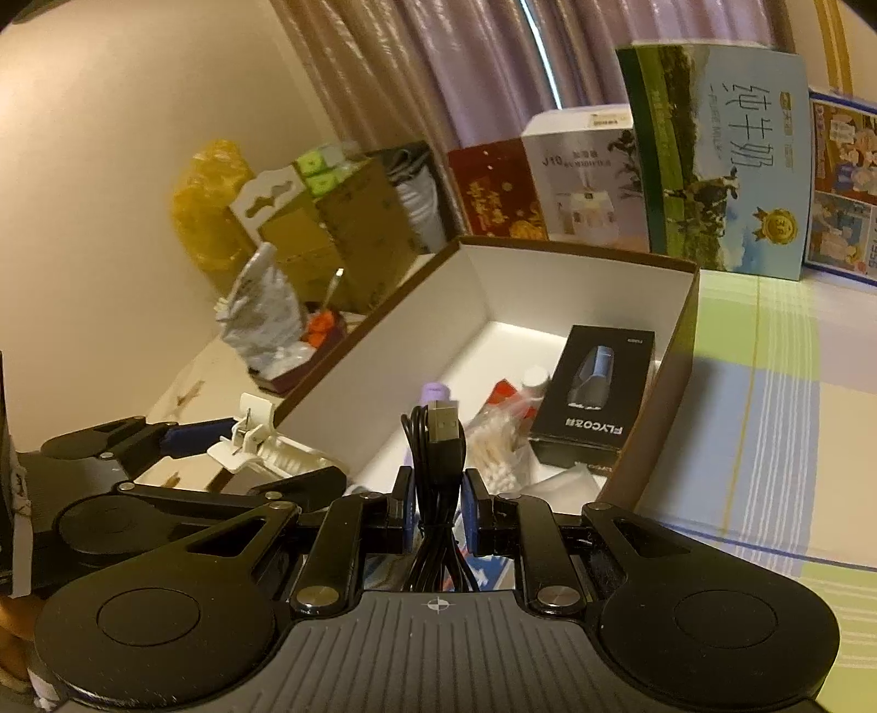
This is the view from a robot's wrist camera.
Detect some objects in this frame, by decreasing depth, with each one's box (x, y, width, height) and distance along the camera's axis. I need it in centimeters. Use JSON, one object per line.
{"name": "yellow plastic bag", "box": [172, 140, 83, 156], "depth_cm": 117.9}
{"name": "brown cardboard box", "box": [259, 160, 160, 153], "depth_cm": 114.5}
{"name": "open cardboard box", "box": [275, 237, 424, 271], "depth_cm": 46.6}
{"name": "white product box", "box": [521, 105, 128, 147], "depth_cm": 39.3}
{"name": "white bottle", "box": [521, 365, 29, 43], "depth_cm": 32.9}
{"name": "black shaver box", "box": [529, 325, 125, 148], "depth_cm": 29.1}

